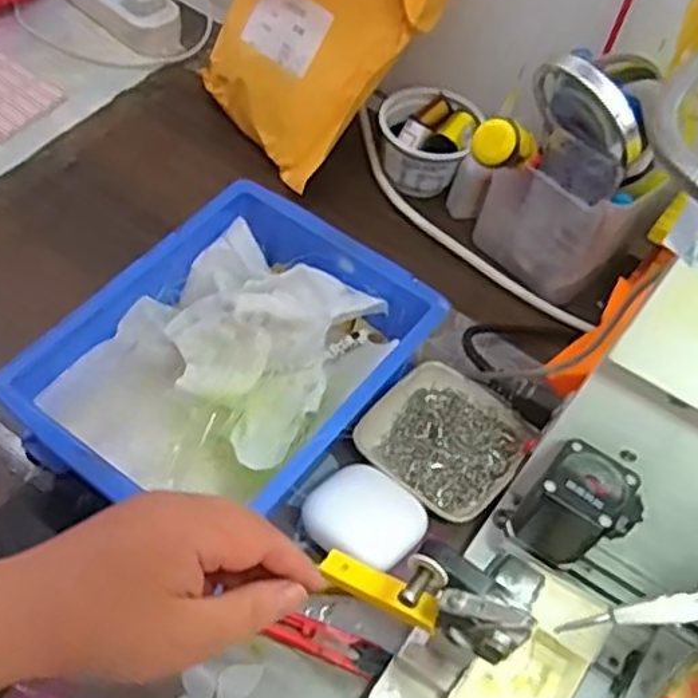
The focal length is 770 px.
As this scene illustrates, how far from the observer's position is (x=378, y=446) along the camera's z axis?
1.718ft

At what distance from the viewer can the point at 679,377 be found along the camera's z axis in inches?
13.03

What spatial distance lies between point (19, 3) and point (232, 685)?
0.690m

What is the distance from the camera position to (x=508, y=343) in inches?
24.03

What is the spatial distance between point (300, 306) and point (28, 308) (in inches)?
8.84

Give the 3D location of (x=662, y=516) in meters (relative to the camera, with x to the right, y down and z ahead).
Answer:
(0.171, 0.096, 0.444)

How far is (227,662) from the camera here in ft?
1.387

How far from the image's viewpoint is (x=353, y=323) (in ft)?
1.841

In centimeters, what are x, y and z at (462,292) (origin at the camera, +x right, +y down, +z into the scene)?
(8.4, -3.9, 62.8)

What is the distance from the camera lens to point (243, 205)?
0.567 metres

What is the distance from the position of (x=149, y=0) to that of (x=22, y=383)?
458mm

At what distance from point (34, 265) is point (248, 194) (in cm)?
18.6

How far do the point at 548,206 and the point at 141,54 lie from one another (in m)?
0.414

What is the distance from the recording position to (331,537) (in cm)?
45.9

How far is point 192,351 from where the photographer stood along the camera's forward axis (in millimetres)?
495

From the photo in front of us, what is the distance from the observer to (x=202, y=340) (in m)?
0.499

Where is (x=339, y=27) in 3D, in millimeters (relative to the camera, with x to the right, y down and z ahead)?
(-13, -243, 651)

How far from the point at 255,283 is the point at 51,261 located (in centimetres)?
18.5
